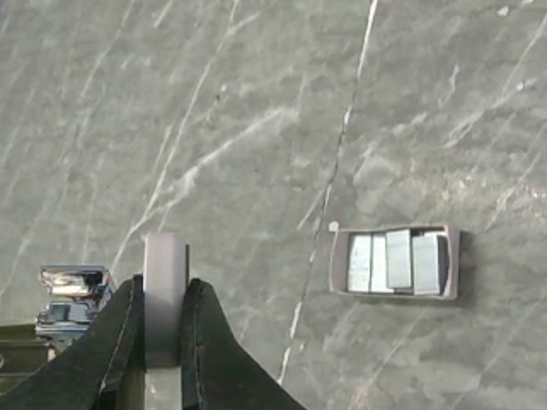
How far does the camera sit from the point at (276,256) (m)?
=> 0.361 m
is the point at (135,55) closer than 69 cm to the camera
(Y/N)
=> Y
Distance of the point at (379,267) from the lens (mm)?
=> 308 mm
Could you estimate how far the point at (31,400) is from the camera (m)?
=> 0.078 m
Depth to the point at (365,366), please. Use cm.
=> 31.2 cm
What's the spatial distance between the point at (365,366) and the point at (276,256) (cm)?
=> 7.9 cm
